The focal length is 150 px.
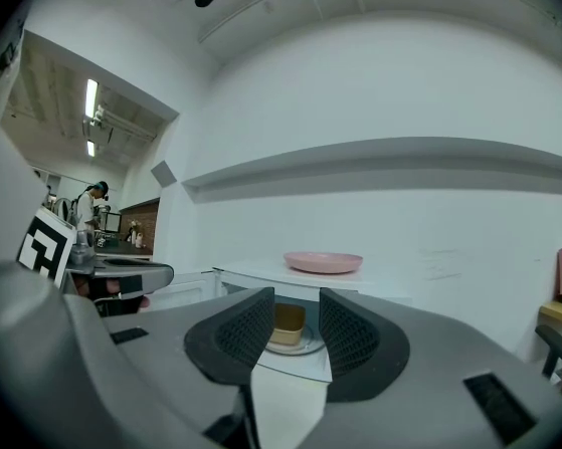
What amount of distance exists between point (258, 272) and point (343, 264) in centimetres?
20.6

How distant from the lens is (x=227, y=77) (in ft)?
3.699

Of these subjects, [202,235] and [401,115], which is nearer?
[401,115]

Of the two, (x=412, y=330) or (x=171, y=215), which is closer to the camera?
(x=412, y=330)

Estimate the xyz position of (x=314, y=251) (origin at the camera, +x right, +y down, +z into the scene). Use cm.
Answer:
(15.5, 13.0, 69.9)

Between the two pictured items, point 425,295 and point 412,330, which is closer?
point 412,330

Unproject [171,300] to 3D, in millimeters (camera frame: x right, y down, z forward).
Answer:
(-235, 165, 274)

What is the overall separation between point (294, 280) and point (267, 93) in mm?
1062

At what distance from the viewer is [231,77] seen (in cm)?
108.0

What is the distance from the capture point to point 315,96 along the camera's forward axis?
0.595 metres

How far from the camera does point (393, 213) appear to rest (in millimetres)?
535

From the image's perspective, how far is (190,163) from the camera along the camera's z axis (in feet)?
3.653

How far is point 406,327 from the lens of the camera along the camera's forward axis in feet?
0.150

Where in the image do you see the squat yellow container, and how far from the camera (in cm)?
(290,322), 47.7 cm

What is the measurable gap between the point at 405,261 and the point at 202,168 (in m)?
1.307

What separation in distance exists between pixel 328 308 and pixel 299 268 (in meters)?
0.301

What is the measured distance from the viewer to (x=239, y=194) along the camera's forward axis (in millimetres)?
984

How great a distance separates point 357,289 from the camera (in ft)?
0.836
